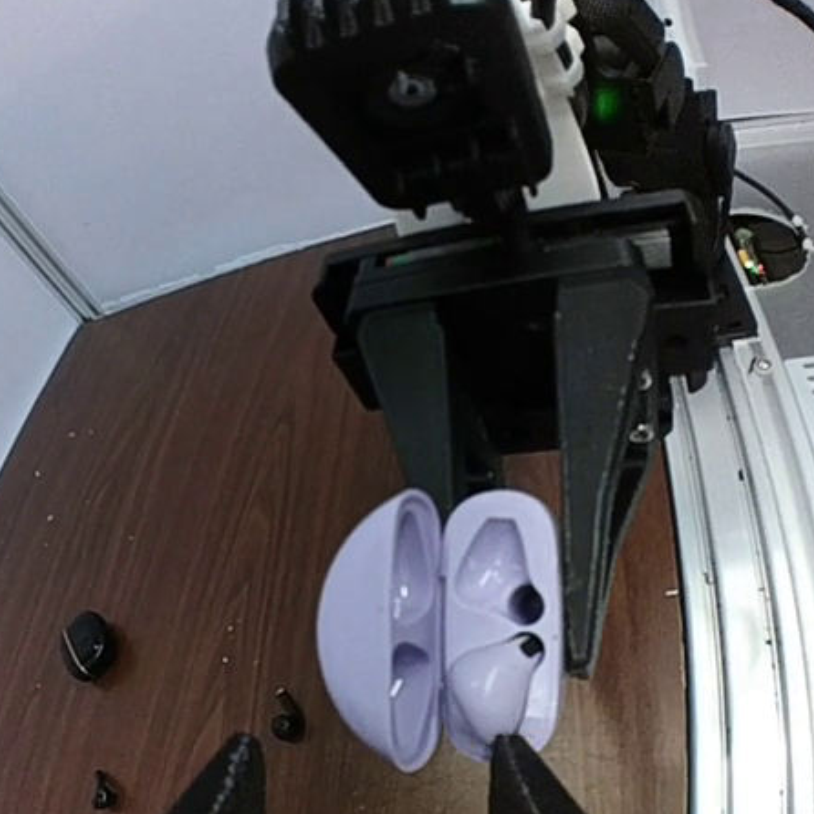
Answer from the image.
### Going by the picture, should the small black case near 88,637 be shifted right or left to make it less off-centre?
right

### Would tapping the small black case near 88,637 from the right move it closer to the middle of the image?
no

